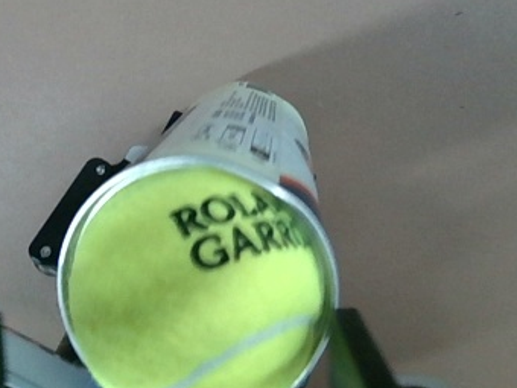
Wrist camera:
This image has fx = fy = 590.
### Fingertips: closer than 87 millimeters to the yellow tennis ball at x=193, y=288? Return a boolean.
True

